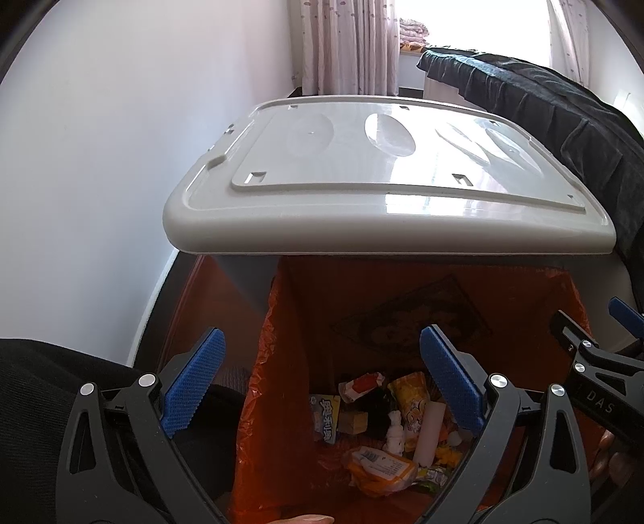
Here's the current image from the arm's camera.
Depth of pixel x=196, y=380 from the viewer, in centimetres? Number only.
8
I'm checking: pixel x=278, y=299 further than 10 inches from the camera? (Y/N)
N
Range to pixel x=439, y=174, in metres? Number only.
0.24
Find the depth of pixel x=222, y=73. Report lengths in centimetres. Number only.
65
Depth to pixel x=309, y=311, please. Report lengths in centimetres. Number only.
27
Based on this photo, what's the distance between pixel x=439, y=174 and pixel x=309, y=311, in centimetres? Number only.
21
